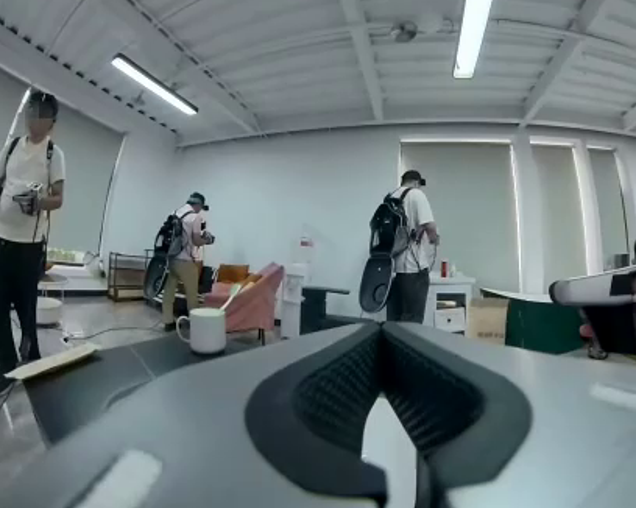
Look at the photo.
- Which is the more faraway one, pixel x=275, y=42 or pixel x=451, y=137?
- pixel x=451, y=137
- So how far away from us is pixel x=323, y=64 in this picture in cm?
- 205 cm
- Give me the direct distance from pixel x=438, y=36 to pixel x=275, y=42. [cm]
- 159 cm
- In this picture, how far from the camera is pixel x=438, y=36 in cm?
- 136 cm
